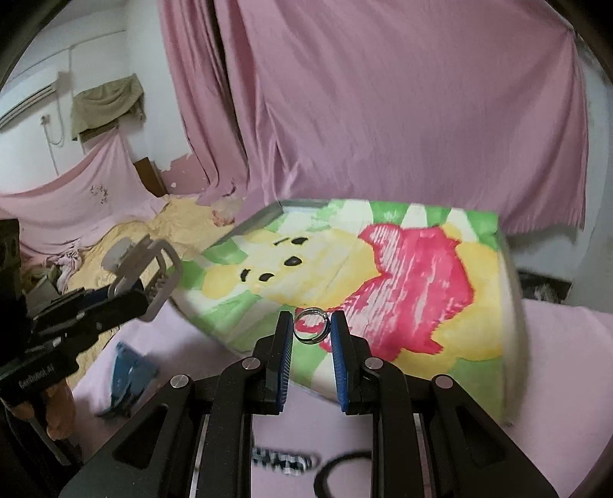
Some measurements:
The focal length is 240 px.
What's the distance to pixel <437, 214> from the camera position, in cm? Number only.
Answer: 26.5
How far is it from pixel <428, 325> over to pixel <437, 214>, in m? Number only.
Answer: 0.155
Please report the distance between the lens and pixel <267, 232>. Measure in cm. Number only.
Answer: 36.4
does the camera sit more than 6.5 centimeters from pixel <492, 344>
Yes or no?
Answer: yes
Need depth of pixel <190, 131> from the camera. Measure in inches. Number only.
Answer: 54.5
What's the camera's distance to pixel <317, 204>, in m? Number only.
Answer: 0.362
